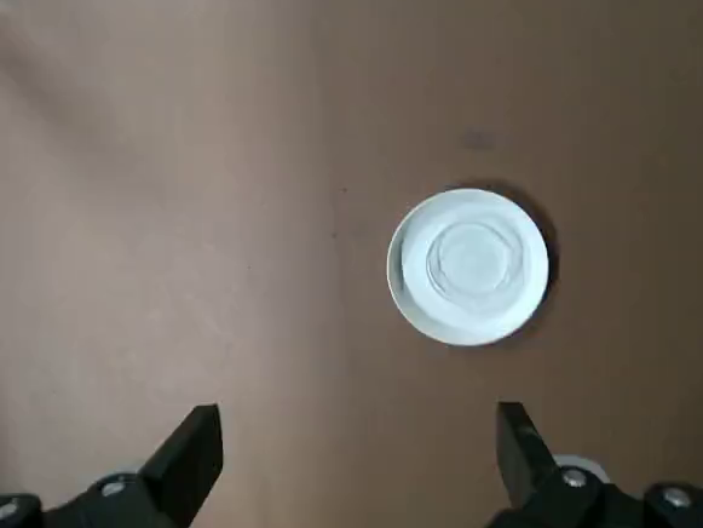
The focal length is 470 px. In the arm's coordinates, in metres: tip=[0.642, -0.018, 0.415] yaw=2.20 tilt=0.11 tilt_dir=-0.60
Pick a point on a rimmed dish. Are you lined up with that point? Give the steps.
Rimmed dish: pixel (468, 265)
Going straight down, the gripper lands at: (418, 236)
Offset right in the image ≈ 0.060 m
Offset up in the image ≈ -0.035 m
Image right, in the arm's axes = (cos(yaw), sin(yaw)) = (cos(2.20), sin(2.20)) = (-0.589, 0.808)
Image up, in the arm's axes = (-sin(yaw), cos(yaw)) = (-0.808, -0.589)
Move = offset right · image right + offset up · image up = 0.060 · (-0.589, 0.808) + (-0.035) · (-0.808, -0.589) = (-0.007, 0.069) m
Goal = tip + move = (0.642, -0.018) + (-0.007, 0.069) = (0.635, 0.051) m
Length of the move = √((-0.007)² + 0.069²) = 0.069 m
Lined up (within 0.02 m)? 0.069 ≥ 0.02, so no
